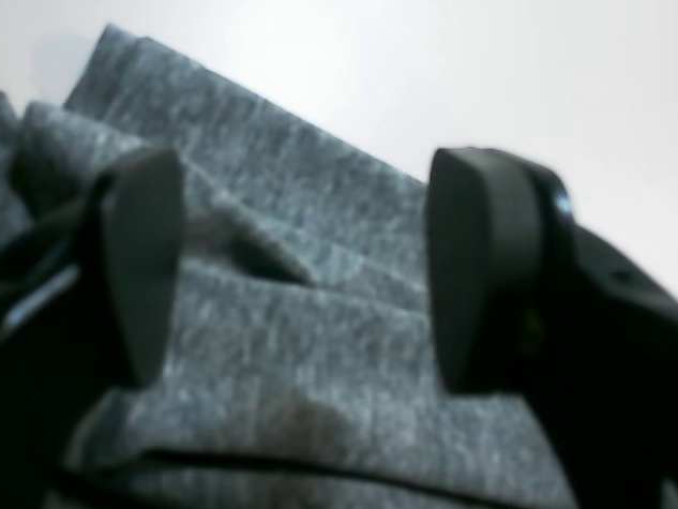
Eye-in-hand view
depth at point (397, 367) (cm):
18.3
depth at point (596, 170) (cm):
23.7
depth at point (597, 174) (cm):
23.6
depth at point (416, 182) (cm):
21.0
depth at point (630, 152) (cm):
24.4
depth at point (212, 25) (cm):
19.6
